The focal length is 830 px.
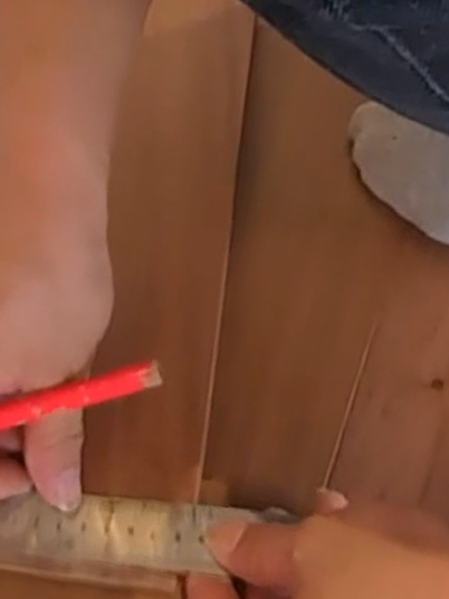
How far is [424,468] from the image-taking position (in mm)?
380

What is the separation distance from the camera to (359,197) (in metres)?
0.47

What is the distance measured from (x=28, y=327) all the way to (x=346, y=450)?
162 mm

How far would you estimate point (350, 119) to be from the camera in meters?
0.50

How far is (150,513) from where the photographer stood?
345mm

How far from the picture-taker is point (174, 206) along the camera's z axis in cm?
44.1

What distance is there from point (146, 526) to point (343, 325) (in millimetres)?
146

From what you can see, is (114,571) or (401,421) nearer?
(114,571)

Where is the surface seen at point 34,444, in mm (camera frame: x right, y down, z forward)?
(-78, 59, 333)

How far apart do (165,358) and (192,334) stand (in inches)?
0.71

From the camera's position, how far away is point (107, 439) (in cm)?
36.0

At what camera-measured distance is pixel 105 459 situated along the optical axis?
35.5 centimetres

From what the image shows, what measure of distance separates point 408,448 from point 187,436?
101mm

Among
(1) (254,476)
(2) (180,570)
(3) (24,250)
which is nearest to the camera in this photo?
(3) (24,250)

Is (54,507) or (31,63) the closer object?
(31,63)

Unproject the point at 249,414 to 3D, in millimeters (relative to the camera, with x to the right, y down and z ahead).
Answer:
(12, 54, 394)

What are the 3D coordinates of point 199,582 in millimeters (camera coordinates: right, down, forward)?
(-10, 112, 327)

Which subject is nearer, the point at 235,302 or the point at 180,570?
the point at 180,570

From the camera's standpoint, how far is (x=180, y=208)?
1.443 feet

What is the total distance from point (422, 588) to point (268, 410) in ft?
0.51

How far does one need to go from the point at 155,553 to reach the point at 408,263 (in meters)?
0.20

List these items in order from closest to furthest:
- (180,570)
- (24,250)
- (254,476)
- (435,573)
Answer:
(435,573) < (24,250) < (180,570) < (254,476)

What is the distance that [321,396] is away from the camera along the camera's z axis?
1.314 feet
